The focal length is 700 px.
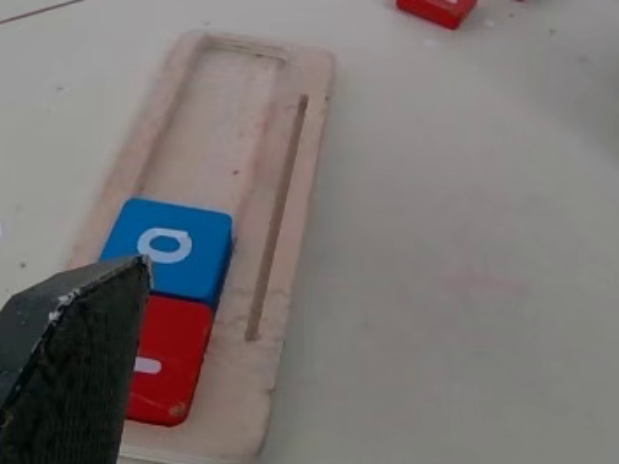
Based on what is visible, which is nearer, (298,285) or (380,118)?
(298,285)

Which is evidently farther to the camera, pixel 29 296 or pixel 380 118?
pixel 380 118

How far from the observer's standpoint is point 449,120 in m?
0.254

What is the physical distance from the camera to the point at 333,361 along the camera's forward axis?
0.176 m

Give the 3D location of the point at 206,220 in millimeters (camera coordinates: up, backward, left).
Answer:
(3, -190, 28)

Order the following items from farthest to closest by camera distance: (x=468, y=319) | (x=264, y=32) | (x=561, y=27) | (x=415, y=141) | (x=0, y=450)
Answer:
1. (x=561, y=27)
2. (x=264, y=32)
3. (x=415, y=141)
4. (x=468, y=319)
5. (x=0, y=450)

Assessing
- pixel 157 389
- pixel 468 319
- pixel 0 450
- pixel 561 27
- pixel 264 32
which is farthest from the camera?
pixel 561 27

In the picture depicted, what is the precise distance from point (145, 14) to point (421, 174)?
5.02 inches

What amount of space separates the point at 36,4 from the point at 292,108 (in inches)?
4.33

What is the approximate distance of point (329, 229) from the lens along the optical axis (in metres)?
0.209

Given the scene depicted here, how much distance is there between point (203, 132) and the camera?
0.230 m

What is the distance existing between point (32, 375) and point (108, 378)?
0.062 ft

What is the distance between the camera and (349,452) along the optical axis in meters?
0.159

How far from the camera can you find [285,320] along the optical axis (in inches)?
7.05

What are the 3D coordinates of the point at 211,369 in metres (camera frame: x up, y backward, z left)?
(-0.033, -0.166, 0.023)

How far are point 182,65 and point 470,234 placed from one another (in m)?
0.119

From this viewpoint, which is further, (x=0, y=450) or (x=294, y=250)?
(x=294, y=250)

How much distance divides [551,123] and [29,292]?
224 millimetres

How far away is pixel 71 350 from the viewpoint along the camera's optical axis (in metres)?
0.075

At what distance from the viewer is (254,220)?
0.203 metres

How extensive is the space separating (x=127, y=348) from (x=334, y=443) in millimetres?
80

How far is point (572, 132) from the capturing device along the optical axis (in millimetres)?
257

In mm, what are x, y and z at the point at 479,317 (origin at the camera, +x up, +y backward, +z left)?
(-24, -191, -47)
